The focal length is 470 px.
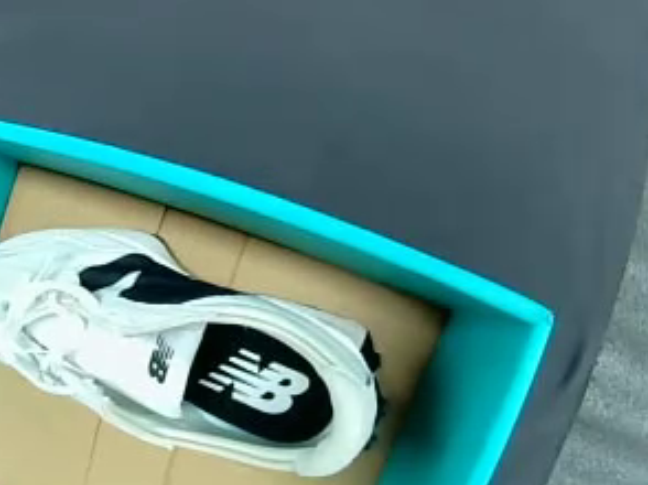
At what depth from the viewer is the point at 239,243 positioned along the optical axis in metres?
0.312

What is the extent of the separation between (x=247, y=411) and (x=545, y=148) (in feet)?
0.935

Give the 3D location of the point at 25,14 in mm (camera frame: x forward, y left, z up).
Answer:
(350, 281, 244)

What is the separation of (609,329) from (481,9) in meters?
0.278

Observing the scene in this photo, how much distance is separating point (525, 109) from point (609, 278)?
0.146m

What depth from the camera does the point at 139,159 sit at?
183 millimetres

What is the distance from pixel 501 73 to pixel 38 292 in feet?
1.160

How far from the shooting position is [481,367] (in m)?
0.212

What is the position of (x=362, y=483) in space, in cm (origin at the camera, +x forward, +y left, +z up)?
(29.5, -2.8, -16.8)

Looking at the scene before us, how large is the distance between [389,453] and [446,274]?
0.180 metres

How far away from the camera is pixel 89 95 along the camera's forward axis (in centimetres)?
33.6

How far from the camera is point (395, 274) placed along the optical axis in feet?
0.731

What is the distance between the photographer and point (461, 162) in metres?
0.326

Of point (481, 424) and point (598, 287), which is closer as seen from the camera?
point (481, 424)

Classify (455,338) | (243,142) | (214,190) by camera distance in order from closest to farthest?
(214,190)
(455,338)
(243,142)

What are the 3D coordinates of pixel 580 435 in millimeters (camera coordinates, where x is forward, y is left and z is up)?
(304, -206, -141)

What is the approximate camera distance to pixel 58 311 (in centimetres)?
21.9

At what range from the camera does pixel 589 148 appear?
32.8 centimetres

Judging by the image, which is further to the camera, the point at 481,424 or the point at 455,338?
the point at 455,338

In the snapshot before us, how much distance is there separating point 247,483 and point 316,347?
0.501ft

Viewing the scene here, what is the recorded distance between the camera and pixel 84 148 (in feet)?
0.606

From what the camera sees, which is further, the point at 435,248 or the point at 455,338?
the point at 435,248

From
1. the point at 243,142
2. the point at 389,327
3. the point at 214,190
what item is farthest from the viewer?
the point at 243,142
